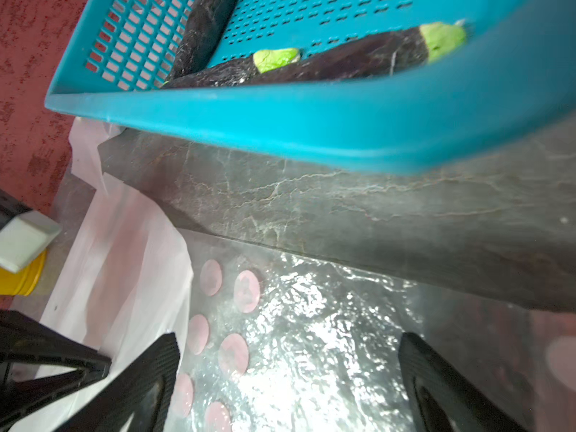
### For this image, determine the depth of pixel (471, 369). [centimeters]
Approx. 9.9 cm.

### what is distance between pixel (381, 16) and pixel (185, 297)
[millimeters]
Approx. 246 mm.

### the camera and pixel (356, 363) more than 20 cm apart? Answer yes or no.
No.

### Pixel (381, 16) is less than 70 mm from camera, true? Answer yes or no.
No.

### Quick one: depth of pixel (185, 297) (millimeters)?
Approx. 206 mm.

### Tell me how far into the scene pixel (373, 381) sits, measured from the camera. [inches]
Approx. 4.6 in.

